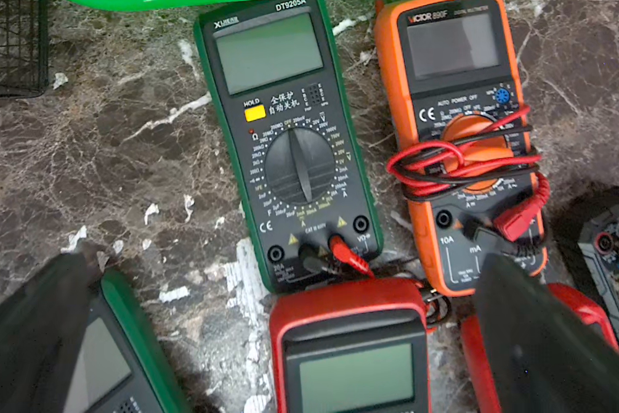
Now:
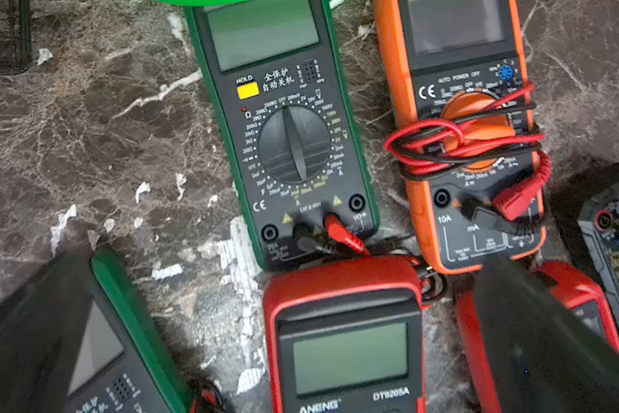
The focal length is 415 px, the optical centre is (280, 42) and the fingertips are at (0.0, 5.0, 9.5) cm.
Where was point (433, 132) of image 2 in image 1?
[434, 153]
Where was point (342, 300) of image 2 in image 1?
[347, 320]
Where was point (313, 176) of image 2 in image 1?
[318, 197]
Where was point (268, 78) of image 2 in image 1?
[275, 101]
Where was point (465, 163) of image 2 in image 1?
[466, 184]
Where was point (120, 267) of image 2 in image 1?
[127, 287]
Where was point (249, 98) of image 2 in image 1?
[256, 120]
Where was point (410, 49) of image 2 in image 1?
[410, 73]
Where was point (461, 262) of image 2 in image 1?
[464, 284]
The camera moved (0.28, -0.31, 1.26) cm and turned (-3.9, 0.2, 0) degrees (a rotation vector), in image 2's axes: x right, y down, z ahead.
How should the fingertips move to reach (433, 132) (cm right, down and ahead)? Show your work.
Match in image 1: (434, 153)
Lens distortion: small
Corrected for the turn = (434, 153) rotated by (3.9, -0.2, 0) degrees = (430, 123)
Shift in y = 123 - 132 = -9 px, too small to triangulate
Depth ≈ 23.5 cm
Right of the camera ≈ 8.7 cm
Down from the camera ≈ 4.8 cm
Offset = (right, down, depth) - fingertips = (8.7, 4.8, 23.5) - (0.0, 5.0, 9.5) = (8.7, -0.2, 14.0) cm
Between the fingers? no
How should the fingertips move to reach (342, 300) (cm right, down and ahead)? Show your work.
Match in image 1: (347, 320)
Lens distortion: small
Corrected for the turn = (347, 320) rotated by (3.9, -0.2, 0) degrees = (343, 281)
Shift in y = 281 - 300 = -19 px
Pixels from centre = 281 - 42 = 239 px
Depth = (focal length × move down - pixels from centre × move ahead) / shift = (415 × (-0.31) - 239 × 1.26) / (-19) = (-128.65 - 301.14) / (-19) = -429.79 / (-19) = 22.6 cm
Right of the camera ≈ 3.4 cm
Down from the camera ≈ 13.2 cm
Offset = (right, down, depth) - fingertips = (3.4, 13.2, 22.6) - (0.0, 5.0, 9.5) = (3.4, 8.2, 13.1) cm
Between the fingers? no
